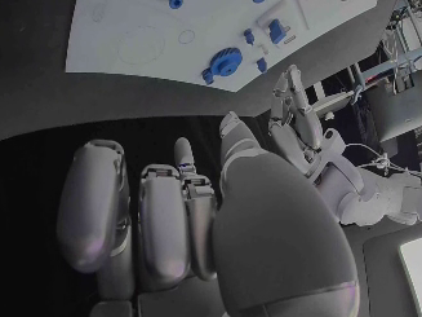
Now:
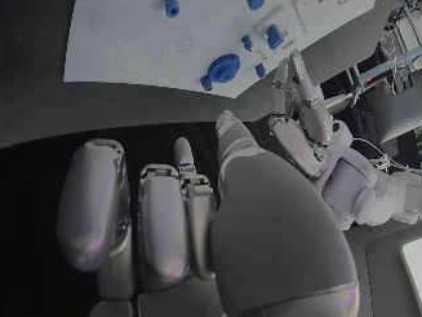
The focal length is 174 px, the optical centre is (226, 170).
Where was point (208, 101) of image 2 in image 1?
[209, 95]
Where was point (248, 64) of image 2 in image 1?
[250, 58]
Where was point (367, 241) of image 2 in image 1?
[364, 239]
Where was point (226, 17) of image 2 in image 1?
[229, 10]
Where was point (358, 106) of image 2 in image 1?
[358, 104]
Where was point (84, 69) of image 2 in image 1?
[86, 59]
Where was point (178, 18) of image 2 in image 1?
[181, 10]
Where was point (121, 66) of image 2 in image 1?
[124, 57]
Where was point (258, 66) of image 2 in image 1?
[260, 61]
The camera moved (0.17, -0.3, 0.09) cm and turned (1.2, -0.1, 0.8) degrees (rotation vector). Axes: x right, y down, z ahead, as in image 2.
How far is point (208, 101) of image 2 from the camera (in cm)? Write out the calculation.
Same point in image 1: (209, 95)
Lens distortion: too large to triangulate
Depth ≈ 42.5 cm
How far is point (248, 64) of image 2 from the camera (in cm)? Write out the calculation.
Same point in image 1: (250, 58)
Lens distortion: too large to triangulate
Depth ≈ 32.2 cm
